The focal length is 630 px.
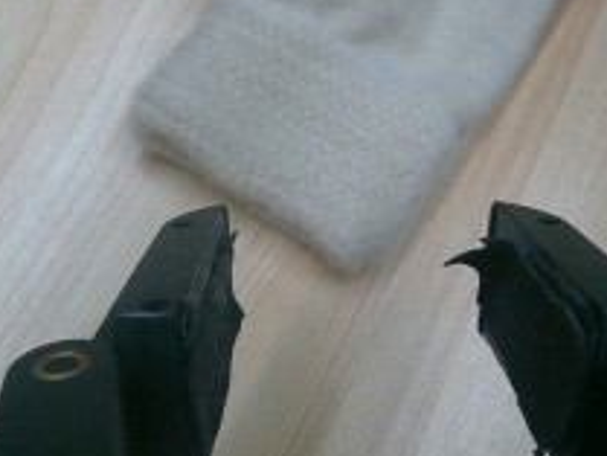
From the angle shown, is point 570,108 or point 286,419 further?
point 570,108

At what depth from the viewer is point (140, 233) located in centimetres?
16.5

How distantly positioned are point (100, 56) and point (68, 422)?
142mm

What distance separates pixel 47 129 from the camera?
0.173m

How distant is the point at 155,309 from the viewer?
0.079 meters

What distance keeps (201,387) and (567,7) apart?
185 mm

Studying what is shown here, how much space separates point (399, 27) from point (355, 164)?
4.5 cm

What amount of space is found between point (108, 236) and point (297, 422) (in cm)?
6.8

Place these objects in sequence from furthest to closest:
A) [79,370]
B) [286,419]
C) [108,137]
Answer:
[108,137] > [286,419] > [79,370]

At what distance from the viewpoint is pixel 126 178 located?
0.559 feet

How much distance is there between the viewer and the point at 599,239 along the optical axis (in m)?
0.178

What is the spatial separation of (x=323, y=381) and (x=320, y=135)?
2.47 inches

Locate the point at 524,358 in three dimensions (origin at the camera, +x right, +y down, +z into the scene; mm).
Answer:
(34, 20, 95)

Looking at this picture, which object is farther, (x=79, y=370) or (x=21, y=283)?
(x=21, y=283)

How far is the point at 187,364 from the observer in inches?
3.05

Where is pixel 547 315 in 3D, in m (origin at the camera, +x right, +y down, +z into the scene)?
(0.034, 0.012, 0.087)

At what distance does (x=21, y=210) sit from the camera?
164mm

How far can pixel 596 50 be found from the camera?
0.202 metres

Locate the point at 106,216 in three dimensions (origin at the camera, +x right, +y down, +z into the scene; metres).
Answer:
(-0.051, -0.003, 0.166)

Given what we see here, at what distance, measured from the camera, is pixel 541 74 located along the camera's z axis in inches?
7.75

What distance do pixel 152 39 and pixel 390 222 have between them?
0.290 feet

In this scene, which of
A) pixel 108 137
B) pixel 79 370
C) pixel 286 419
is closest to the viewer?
pixel 79 370

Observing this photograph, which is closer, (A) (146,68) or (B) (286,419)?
(B) (286,419)
